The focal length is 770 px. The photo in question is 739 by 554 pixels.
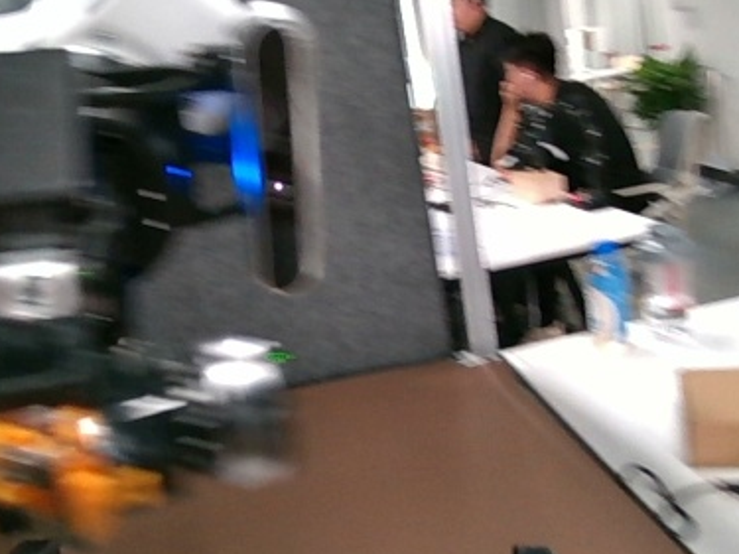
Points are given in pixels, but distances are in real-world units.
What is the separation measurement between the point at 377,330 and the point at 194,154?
46.37 inches

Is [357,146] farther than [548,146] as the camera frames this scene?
No

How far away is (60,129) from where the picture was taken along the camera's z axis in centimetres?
22.8

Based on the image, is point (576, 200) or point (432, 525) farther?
point (576, 200)

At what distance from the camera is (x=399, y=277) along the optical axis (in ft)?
4.671

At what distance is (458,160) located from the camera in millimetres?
1340

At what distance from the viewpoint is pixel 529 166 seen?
9.681 ft

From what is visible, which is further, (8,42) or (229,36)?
(8,42)

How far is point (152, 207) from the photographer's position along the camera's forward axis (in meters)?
0.271

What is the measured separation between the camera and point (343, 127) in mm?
1358

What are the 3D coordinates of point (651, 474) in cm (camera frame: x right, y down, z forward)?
(35.6, 25.0, 97.2)

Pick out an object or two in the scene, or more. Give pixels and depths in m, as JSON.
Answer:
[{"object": "switch", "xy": [66, 468], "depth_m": 0.180}]

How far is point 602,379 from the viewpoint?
125.0 cm

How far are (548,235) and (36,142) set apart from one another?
84.97 inches

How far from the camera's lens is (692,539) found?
84.3 cm

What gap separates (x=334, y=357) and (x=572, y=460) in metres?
0.531

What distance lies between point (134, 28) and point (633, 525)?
81.1cm

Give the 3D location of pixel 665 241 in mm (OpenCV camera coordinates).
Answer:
(525, -63, 1373)
